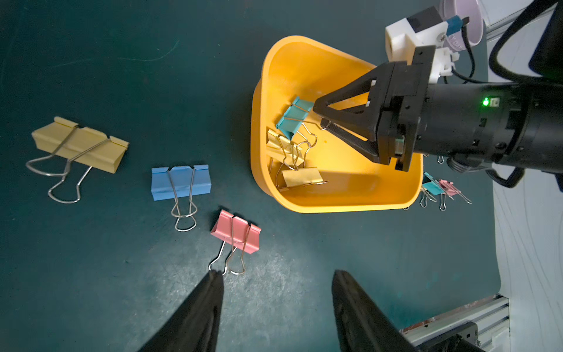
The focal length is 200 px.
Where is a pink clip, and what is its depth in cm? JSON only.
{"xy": [221, 229], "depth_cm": 20.1}
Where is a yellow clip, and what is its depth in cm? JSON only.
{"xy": [104, 157], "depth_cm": 16.0}
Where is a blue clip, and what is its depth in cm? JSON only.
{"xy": [298, 111], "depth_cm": 25.4}
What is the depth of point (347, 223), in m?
0.292
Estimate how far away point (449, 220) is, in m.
0.414
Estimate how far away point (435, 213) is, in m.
0.395
